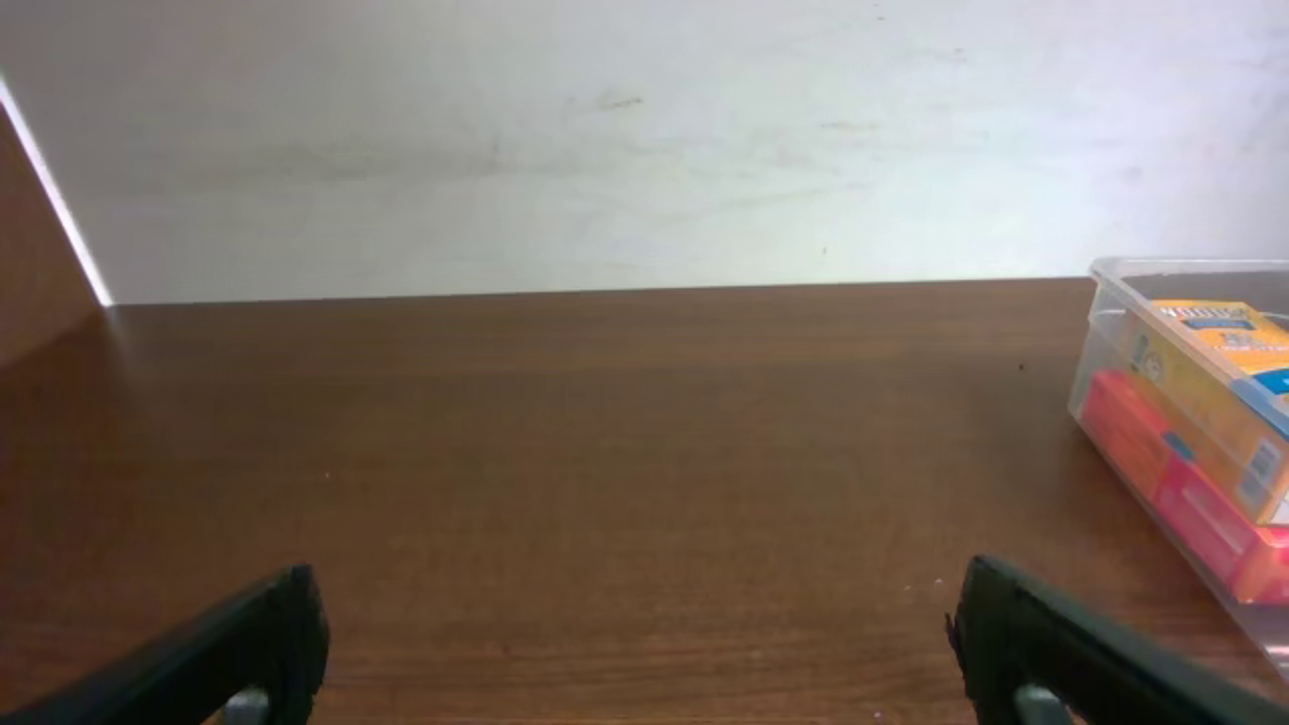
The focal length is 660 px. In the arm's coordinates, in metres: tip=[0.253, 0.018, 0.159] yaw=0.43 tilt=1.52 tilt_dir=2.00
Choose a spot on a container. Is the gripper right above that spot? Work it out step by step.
Container: pixel (1179, 399)
Where the gripper would land: below the image
Error right in the image: about 0.265 m
Error up in the image: about 0.208 m
Image right, in the arm's axes = (cos(yaw), sin(yaw)) = (cos(0.43), sin(0.43)) = (0.909, 0.417)
Image up, in the arm's axes = (-sin(yaw), cos(yaw)) = (-0.417, 0.909)
Move = error right * image right + error up * image up = 0.265 * (0.909, 0.417) + 0.208 * (-0.417, 0.909) = (0.154, 0.300) m
Target = tip + move = (0.253, 0.018) + (0.154, 0.300) = (0.407, 0.318) m
Length of the move = sqrt(0.154^2 + 0.300^2) = 0.337 m
Lined up (within 0.02 m)? 0.337 >= 0.02, so no
